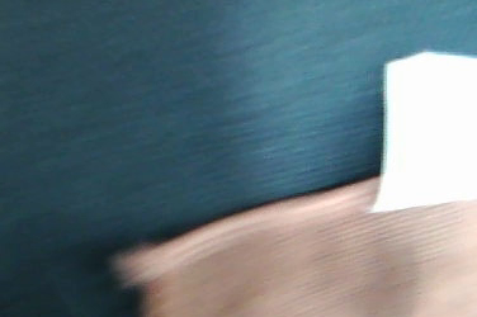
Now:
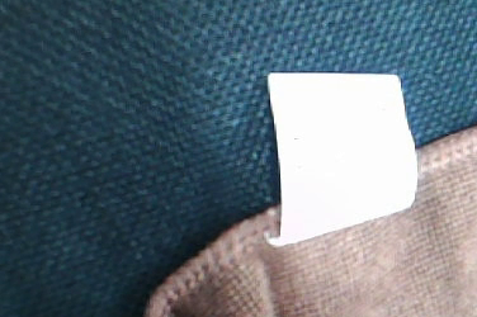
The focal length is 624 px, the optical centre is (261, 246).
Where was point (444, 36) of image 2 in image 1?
out of view
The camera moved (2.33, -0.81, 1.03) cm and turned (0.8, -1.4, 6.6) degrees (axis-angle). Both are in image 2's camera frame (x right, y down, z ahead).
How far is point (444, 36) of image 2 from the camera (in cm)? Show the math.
Same point in image 1: out of view, so can't triangulate
Depth by eye ≈ 12.1 cm
